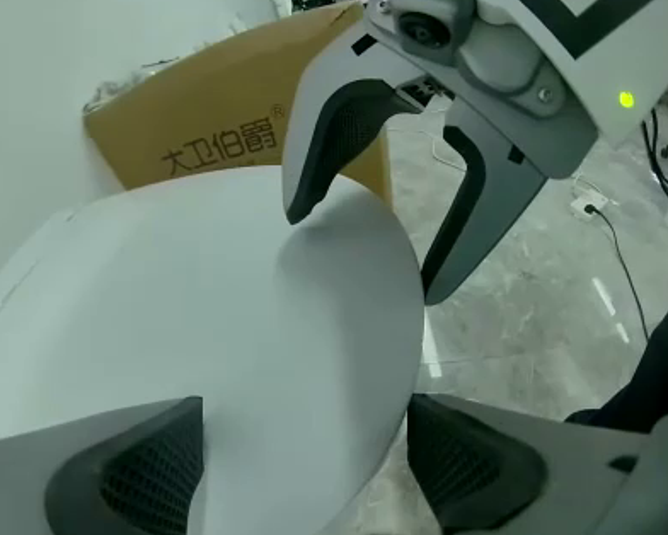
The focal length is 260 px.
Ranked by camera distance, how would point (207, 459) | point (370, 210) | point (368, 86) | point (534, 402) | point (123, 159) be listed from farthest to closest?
1. point (123, 159)
2. point (534, 402)
3. point (370, 210)
4. point (368, 86)
5. point (207, 459)

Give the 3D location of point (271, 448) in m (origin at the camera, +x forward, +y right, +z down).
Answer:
(0.073, -0.020, 0.060)

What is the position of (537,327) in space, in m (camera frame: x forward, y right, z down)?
(0.554, 0.512, 0.148)

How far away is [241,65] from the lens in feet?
1.482

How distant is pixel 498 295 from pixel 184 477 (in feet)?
2.489

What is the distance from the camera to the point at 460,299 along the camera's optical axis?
0.652 metres

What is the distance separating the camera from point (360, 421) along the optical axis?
0.259 feet

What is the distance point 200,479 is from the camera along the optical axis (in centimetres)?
6.4

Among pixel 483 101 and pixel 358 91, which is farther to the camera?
pixel 358 91

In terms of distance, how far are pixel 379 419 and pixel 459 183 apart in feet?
3.741

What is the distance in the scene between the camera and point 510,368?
0.509 m

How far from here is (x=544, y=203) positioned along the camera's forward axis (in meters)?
0.850

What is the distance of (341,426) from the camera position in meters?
0.078

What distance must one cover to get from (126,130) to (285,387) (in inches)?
32.50

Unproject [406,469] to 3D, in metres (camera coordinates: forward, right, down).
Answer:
(0.414, 0.146, 0.387)

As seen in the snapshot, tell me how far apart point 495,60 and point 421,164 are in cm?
124.0

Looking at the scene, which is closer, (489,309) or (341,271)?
(341,271)

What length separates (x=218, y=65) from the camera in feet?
1.467

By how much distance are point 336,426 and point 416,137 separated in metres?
1.614

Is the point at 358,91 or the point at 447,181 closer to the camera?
the point at 358,91

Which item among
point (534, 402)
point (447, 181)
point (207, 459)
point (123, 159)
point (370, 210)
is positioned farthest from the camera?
point (447, 181)

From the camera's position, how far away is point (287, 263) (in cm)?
12.0

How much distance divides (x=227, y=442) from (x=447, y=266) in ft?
0.378
